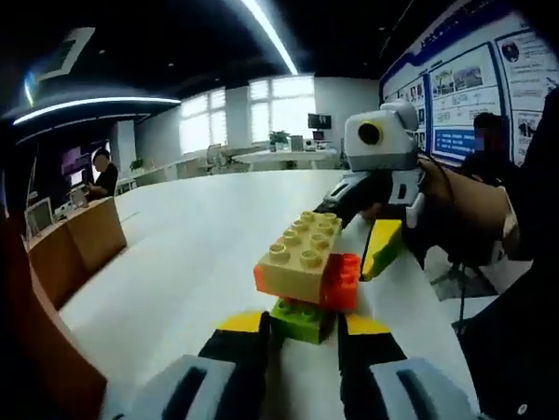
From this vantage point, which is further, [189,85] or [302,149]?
[189,85]

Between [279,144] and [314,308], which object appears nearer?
[314,308]

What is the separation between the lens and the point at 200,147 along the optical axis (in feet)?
15.41

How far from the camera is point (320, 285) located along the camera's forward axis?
0.08 meters

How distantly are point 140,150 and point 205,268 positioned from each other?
6.80 meters

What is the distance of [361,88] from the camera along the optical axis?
11.443 ft

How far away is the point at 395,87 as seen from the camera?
2.48 metres

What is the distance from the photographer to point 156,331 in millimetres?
109

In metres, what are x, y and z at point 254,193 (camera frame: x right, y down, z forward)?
(-0.058, -0.038, 0.457)

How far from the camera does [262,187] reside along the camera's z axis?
0.52 meters

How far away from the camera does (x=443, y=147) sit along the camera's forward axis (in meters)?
1.42

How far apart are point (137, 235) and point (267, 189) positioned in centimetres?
31.8

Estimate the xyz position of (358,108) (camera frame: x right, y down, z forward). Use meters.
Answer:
(1.669, -2.268, 3.678)

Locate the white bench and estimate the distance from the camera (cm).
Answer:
(196, 237), 26.2 cm

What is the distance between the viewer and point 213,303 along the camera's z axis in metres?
0.14

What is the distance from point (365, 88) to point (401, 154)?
458.8cm

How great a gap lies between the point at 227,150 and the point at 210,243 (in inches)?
185.04

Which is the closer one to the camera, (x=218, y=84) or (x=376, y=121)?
(x=376, y=121)
